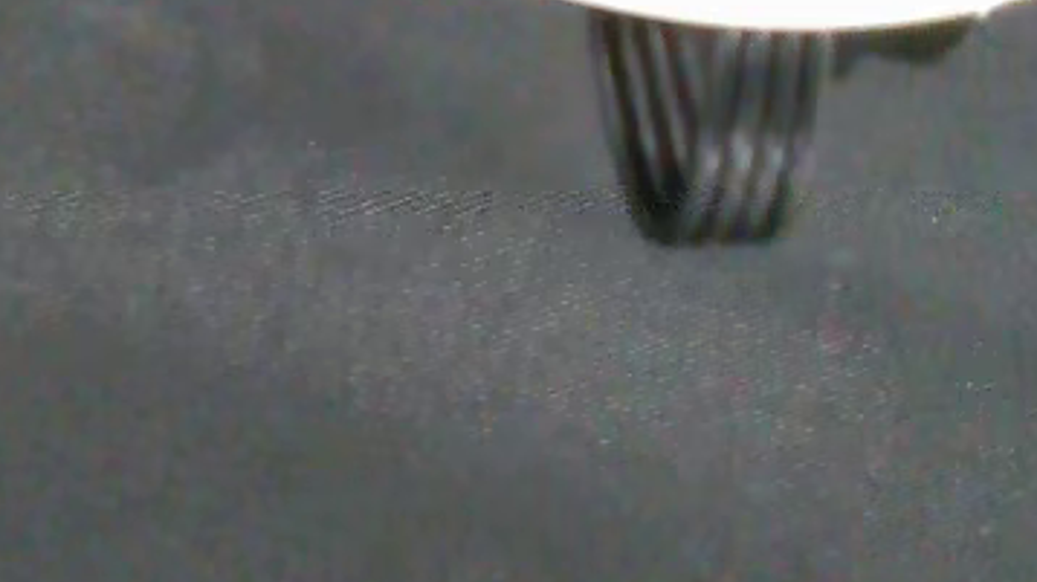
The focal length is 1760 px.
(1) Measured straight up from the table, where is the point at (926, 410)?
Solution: It's 0.0 centimetres up.
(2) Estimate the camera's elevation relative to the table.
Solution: The camera is at 18.5 centimetres.
